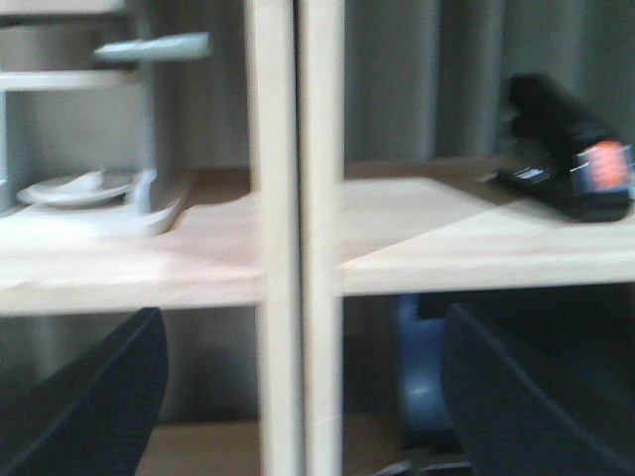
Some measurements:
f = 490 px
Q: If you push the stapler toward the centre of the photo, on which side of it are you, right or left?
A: right
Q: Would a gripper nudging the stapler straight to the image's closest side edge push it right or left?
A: right
